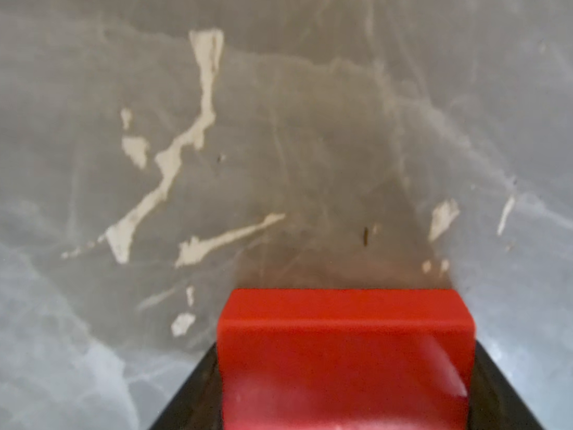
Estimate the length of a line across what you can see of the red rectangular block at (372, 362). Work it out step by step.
Real span ≈ 5.8 cm
Opposite edges: (219, 362), (472, 362)
Span in pixels = 472 - 219 = 253 px
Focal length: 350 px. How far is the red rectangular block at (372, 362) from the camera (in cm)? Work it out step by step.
Depth = focal length · real span / span in pixels = 350 · 5.8 / 253 = 8.0 cm
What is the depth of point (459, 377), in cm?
7.9
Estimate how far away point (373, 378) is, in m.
0.079
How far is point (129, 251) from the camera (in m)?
0.088
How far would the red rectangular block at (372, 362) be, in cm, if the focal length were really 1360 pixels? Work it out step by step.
Depth = focal length · real span / span in pixels = 1360 · 5.8 / 253 = 31.2 cm
